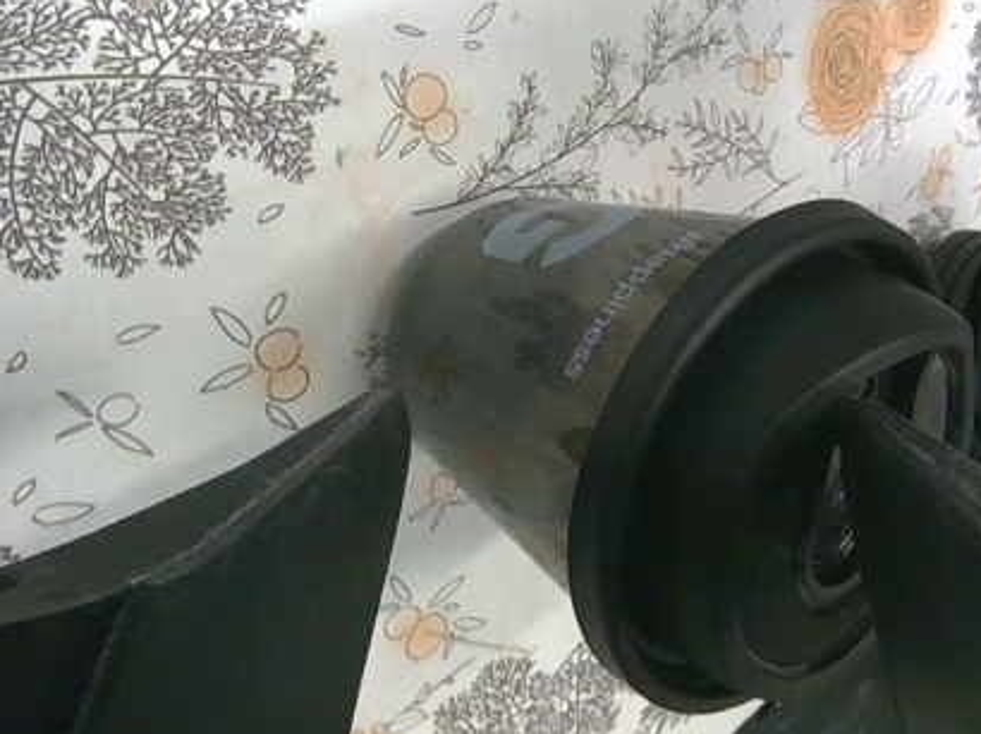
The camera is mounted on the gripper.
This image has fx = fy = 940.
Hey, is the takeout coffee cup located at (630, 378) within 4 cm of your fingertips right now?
Yes

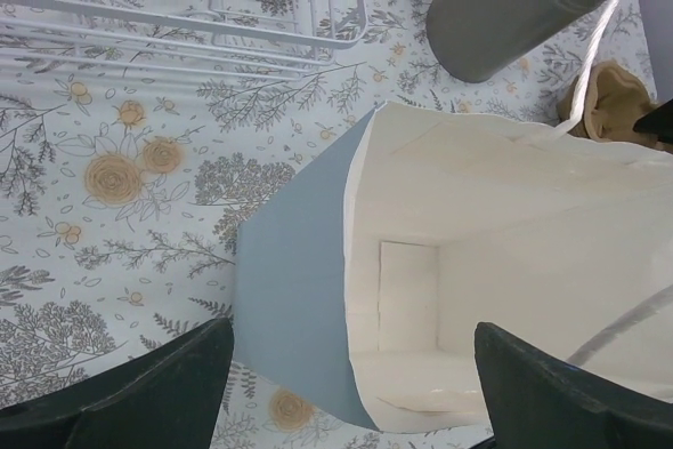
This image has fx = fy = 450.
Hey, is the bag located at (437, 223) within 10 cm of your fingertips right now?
No

